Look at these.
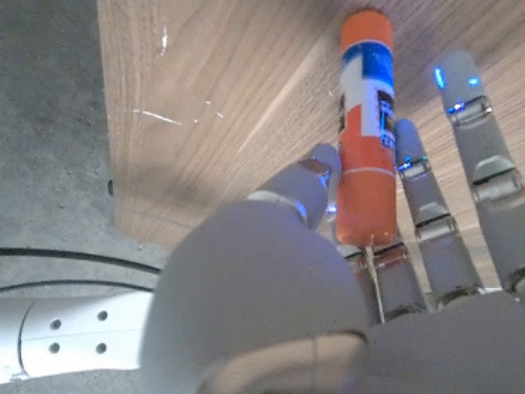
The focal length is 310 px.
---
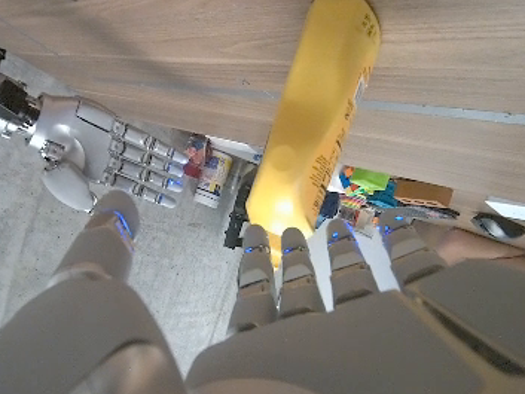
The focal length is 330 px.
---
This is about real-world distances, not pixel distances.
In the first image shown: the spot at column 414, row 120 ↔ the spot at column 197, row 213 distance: 364 millimetres.
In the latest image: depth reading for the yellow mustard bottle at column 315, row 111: 244 millimetres.
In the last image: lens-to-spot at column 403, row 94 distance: 354 millimetres.
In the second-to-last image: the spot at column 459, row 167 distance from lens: 246 millimetres.
